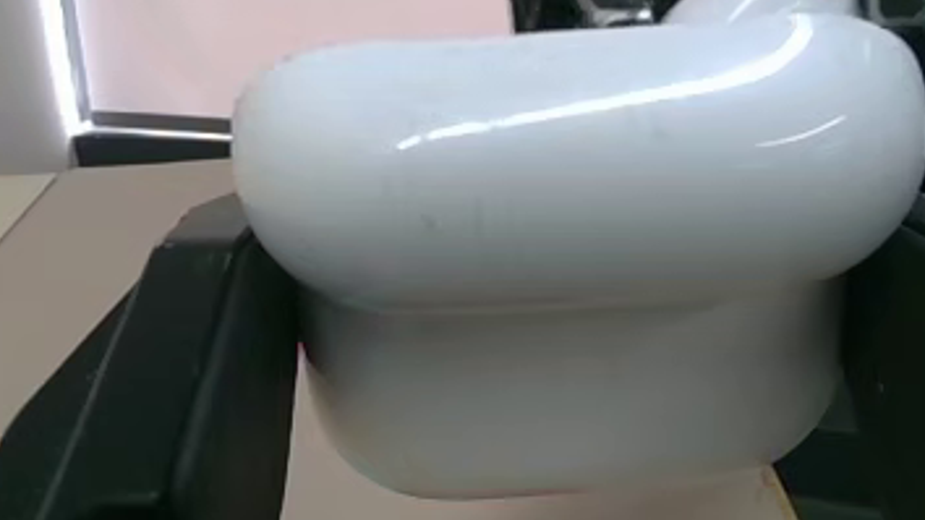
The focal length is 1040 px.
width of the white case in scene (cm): 4.6
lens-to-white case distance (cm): 7.4
